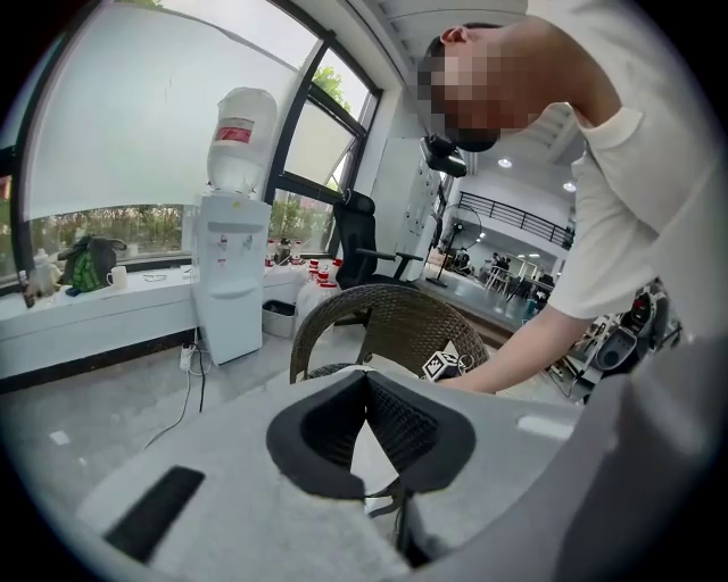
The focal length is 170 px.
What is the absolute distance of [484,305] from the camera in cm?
265.8

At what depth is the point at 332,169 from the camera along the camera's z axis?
1.68 m

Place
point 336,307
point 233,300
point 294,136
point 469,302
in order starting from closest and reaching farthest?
point 336,307, point 233,300, point 294,136, point 469,302

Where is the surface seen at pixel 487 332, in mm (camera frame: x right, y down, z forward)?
(1484, 557, 1773)

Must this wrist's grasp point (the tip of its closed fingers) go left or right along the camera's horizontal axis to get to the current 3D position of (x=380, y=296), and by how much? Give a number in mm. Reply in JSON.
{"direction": "right", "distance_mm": 50}

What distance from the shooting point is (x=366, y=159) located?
1679 mm

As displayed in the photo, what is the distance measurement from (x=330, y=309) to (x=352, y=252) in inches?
31.85

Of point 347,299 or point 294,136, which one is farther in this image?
point 294,136

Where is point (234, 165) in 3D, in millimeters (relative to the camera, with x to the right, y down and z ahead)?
(-523, -492, 509)

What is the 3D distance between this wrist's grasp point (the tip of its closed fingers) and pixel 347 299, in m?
0.46

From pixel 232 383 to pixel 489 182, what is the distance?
9.31 meters

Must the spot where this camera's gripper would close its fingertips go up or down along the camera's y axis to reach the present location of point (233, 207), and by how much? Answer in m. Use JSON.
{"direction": "up", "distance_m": 0.365}

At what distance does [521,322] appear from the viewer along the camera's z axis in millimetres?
2319

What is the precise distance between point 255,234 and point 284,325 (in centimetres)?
65.2

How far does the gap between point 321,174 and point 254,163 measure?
3.941 ft

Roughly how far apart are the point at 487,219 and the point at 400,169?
6.94 metres

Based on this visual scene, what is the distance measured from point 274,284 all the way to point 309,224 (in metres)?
0.82

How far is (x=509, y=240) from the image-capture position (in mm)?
5666

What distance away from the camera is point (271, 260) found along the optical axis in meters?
1.17

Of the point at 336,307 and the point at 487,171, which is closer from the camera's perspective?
the point at 336,307

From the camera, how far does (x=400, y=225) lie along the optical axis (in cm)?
162.8

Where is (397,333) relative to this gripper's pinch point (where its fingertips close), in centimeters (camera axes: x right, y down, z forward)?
(11.3, 11.9, 49.5)

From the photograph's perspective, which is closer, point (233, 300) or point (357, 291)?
point (357, 291)

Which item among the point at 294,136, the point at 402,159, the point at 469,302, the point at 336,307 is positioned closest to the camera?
the point at 336,307

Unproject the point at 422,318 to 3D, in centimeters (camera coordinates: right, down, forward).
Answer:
(20.7, 11.5, 58.5)

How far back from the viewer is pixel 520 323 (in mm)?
2244

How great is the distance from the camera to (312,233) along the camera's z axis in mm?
1765
